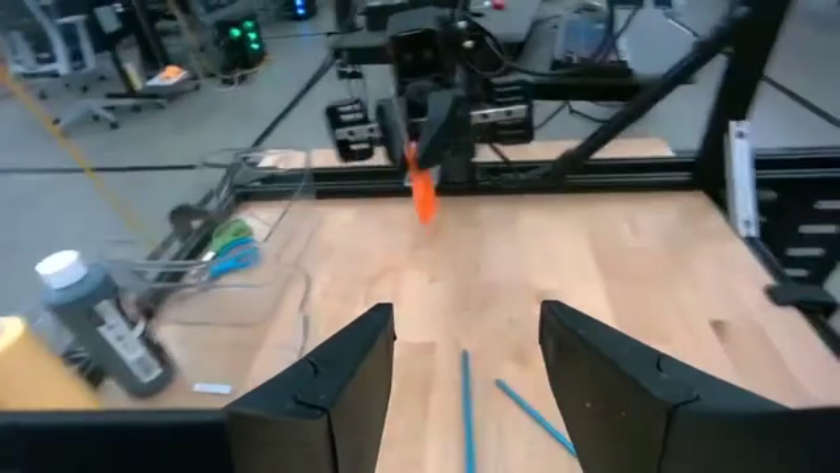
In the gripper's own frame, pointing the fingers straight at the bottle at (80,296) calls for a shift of 28.9cm to the left and 10.3cm down.
